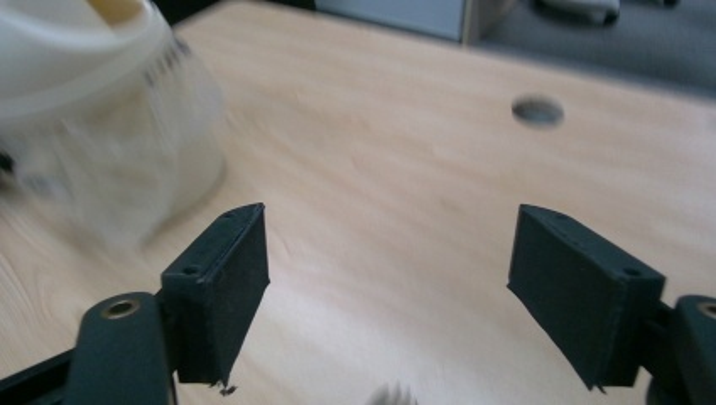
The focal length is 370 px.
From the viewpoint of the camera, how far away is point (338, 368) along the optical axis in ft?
0.74

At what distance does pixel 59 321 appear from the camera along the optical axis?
266 mm

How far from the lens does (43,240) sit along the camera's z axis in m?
0.32

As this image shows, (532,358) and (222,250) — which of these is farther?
(532,358)

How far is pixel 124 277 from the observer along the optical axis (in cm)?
28.5

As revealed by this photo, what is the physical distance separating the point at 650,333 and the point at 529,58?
1.69 metres

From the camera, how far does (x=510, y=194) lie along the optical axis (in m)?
0.30

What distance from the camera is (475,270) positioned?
0.849 feet

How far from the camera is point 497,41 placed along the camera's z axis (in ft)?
5.27

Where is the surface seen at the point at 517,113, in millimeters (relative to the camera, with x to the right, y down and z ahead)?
(160, -88, 366)

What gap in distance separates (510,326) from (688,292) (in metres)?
0.12

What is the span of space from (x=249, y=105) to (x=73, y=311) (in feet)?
0.85

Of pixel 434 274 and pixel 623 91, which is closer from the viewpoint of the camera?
pixel 434 274

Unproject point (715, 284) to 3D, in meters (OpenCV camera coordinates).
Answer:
(0.231, 0.053, 0.236)

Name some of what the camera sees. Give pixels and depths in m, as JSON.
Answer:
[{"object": "tub", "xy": [93, 108], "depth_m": 0.225}]

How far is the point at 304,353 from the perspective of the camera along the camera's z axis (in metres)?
0.23

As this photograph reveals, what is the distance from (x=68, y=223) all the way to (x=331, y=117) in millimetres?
266

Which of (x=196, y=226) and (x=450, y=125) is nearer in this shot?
(x=196, y=226)
